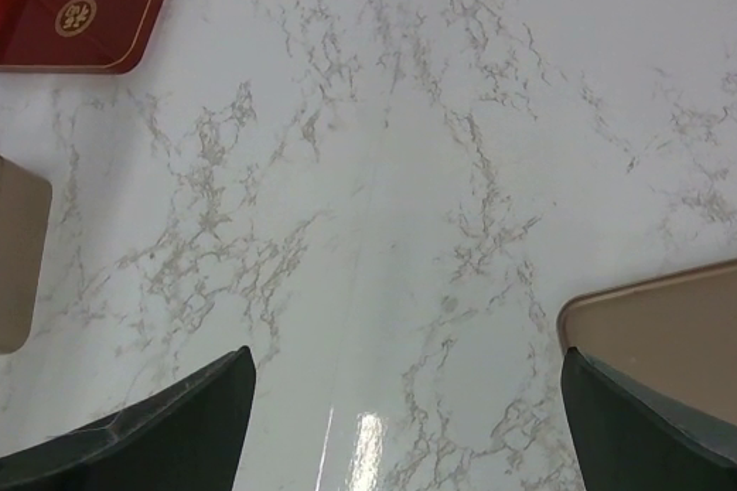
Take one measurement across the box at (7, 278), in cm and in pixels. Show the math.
Real span ≈ 17.9 cm
Opposite edges: (7, 160), (7, 353)
Span in the image = 353 - 160 = 193 px
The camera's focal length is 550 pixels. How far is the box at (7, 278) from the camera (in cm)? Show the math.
Distance from the camera = focal length * real span / span in the image = 550 * 17.9 / 193 = 51.0 cm
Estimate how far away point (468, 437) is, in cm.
39.0
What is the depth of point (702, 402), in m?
0.358
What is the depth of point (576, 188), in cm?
42.3
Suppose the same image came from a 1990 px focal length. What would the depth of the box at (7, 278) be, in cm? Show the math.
Distance from the camera = focal length * real span / span in the image = 1990 * 17.9 / 193 = 184.6 cm
